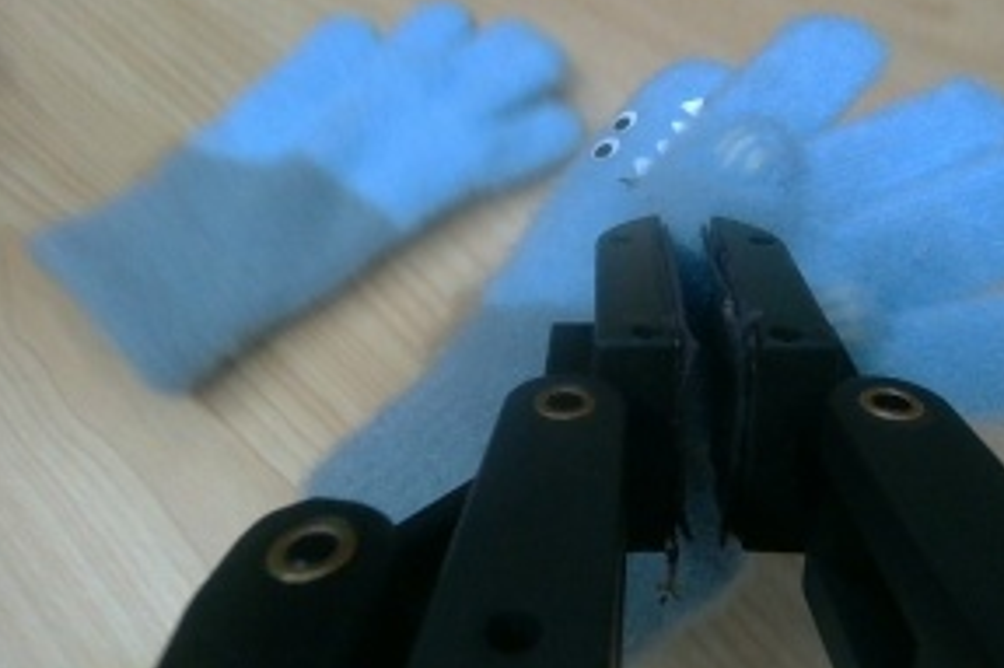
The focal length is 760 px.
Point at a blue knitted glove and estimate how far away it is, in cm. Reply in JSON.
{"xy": [404, 120], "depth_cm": 19.5}
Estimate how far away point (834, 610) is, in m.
0.069
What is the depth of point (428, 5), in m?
0.229
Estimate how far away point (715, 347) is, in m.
0.088
